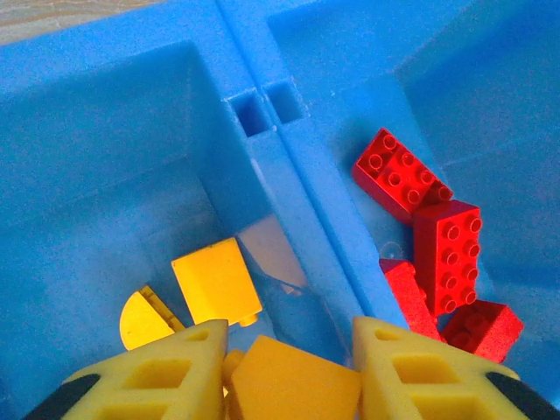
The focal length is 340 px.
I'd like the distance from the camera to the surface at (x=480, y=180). 21.5cm
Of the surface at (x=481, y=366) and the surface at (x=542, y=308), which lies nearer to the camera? the surface at (x=481, y=366)
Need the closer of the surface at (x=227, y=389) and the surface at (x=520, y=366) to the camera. the surface at (x=227, y=389)
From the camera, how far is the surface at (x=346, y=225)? 9.6cm
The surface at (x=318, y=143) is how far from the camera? 9.7cm
